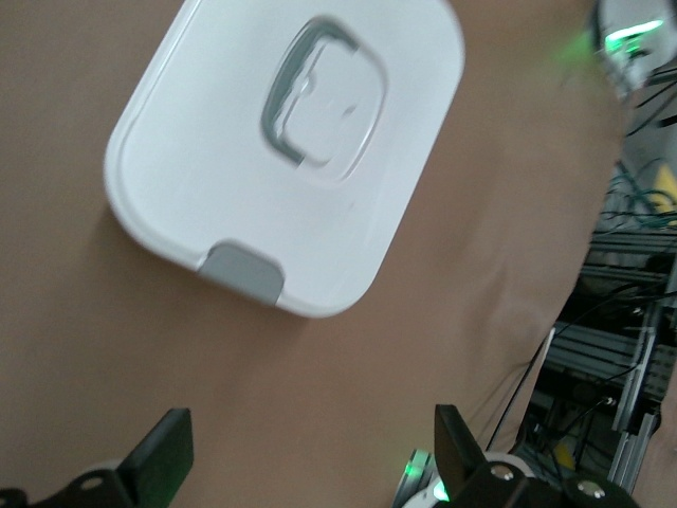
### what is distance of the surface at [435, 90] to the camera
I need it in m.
approx. 0.382 metres

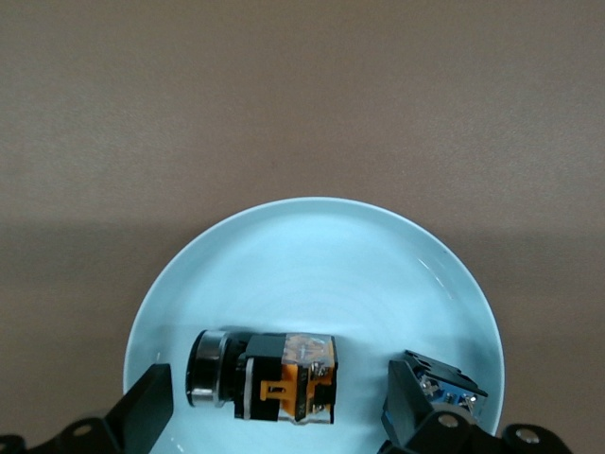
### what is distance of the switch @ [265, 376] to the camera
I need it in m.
approx. 0.157 metres

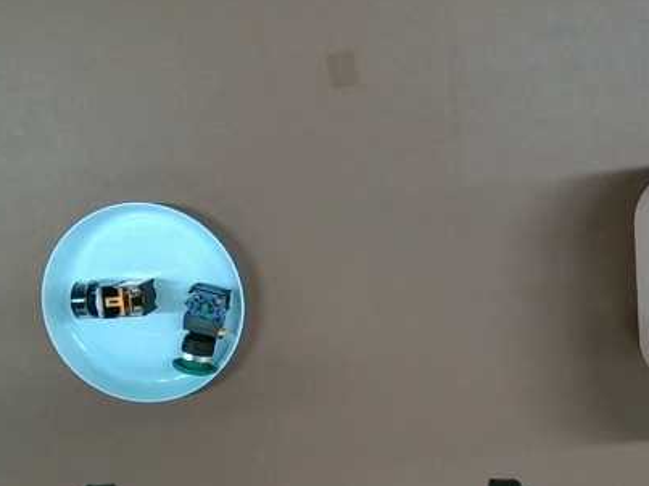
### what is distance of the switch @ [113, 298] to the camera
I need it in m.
approx. 0.548 metres

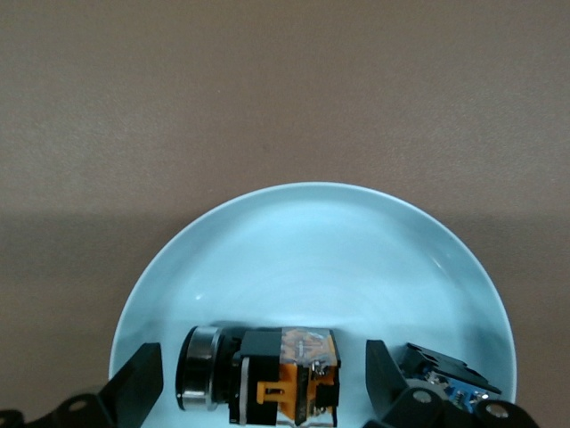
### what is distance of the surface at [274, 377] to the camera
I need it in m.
approx. 0.136 metres

